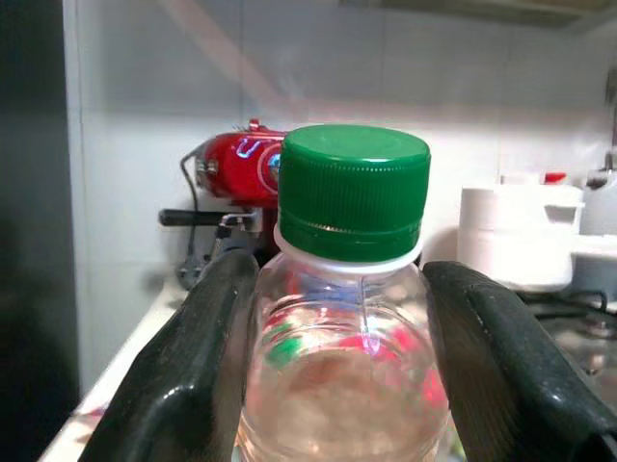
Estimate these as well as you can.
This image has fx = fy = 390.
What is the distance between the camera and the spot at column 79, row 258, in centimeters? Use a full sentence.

From the viewpoint of this photo, the spot at column 79, row 258 is 72.9 cm away.

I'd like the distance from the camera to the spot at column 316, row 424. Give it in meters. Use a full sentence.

From where the picture was taken, the spot at column 316, row 424 is about 0.094 m away.

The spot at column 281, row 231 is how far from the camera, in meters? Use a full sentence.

Measured from the camera, the spot at column 281, row 231 is 0.083 m away.

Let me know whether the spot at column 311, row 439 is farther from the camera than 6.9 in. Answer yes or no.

no

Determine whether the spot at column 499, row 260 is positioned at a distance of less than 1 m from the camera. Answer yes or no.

yes

